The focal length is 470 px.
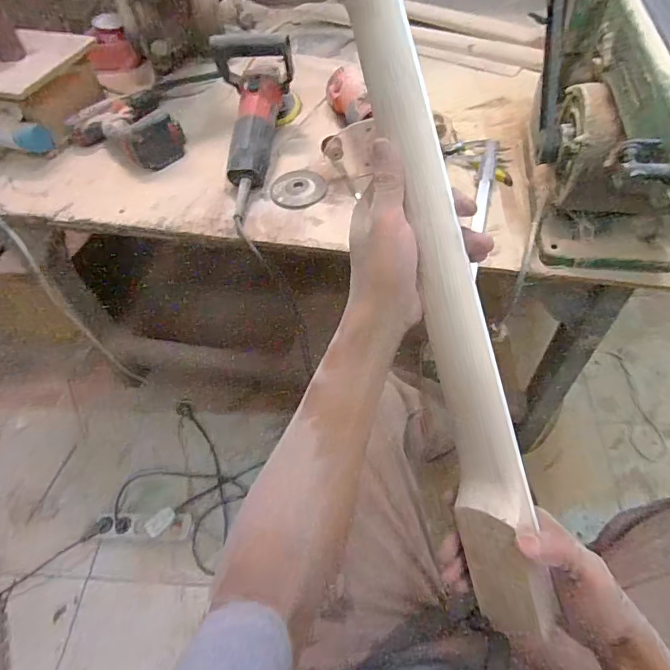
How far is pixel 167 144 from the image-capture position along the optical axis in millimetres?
744

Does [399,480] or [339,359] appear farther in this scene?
[399,480]

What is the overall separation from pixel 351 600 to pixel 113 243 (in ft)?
3.087

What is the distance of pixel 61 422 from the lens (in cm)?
131.5

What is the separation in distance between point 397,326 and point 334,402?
0.074 meters

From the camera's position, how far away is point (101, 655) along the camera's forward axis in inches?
40.42

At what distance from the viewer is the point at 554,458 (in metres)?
1.219

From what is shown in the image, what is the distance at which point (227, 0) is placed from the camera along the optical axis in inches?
39.70

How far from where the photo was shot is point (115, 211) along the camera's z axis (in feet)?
2.338

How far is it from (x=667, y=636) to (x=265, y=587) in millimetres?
434

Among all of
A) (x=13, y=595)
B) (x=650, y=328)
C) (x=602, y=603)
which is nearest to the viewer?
(x=602, y=603)

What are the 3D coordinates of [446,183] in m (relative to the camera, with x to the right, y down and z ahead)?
(0.080, -0.109, 0.327)

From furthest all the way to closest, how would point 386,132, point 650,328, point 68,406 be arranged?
point 650,328
point 68,406
point 386,132

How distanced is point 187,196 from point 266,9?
637 millimetres

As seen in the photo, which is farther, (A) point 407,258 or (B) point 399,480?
(B) point 399,480

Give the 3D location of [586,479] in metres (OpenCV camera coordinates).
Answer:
(0.622, 0.351, 1.184)

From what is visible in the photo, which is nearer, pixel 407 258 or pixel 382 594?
pixel 407 258

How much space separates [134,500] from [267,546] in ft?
3.140

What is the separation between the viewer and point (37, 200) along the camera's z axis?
2.463 ft

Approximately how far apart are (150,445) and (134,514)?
0.177 metres

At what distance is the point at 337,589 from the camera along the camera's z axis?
0.515 meters

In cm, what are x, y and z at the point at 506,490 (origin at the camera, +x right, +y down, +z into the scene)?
(13.3, 11.9, 37.3)

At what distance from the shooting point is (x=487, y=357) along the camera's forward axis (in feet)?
1.168
